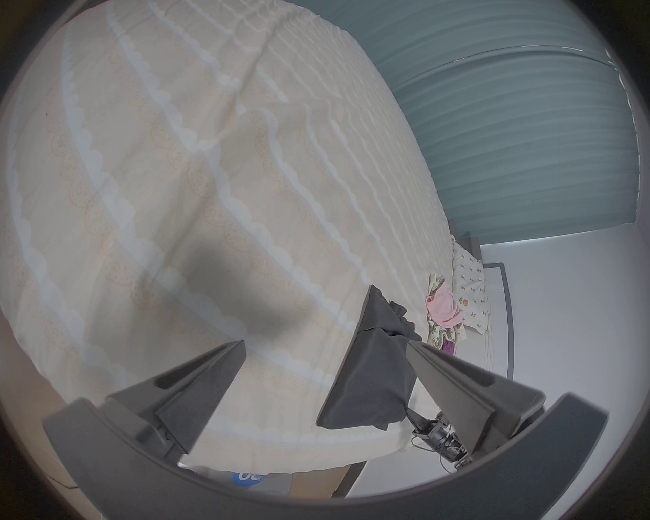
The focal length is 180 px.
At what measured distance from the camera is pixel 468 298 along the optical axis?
3.223ft

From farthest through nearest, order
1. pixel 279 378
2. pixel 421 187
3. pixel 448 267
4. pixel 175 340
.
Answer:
pixel 448 267, pixel 421 187, pixel 279 378, pixel 175 340

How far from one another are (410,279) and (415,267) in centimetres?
6.1

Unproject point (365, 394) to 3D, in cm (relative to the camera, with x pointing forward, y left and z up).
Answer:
(20.8, -5.9, -19.0)

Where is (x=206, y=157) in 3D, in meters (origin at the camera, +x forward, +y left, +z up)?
(0.112, 0.093, 0.082)

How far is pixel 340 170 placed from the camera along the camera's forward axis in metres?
0.250

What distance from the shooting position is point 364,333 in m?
0.224

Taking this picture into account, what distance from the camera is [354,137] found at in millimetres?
297

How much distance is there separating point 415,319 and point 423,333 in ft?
0.344

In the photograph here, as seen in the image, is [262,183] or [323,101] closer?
[262,183]

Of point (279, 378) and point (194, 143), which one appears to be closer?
point (194, 143)

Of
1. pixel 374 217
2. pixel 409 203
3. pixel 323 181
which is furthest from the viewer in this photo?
pixel 409 203

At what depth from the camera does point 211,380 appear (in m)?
0.061

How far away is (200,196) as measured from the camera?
11.0 cm

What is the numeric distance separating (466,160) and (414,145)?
705mm

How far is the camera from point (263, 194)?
0.516 ft

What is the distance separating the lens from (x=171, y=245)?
95 mm

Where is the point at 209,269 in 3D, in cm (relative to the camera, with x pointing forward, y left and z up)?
(11.7, 8.6, -0.7)

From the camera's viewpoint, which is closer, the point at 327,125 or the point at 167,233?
the point at 167,233

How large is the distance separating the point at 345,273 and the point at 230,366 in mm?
176

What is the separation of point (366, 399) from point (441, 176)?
5.509 feet

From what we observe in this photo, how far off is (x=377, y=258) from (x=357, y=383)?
196 mm

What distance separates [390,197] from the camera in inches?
14.89
